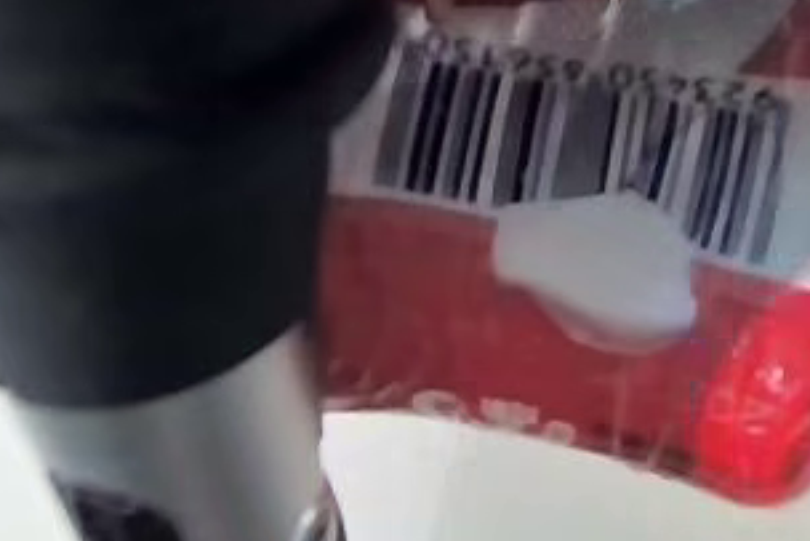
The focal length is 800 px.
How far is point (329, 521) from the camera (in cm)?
8.7
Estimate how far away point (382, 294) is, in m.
0.09
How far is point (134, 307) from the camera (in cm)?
6.2
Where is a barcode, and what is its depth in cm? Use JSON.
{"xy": [486, 129], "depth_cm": 8.7}
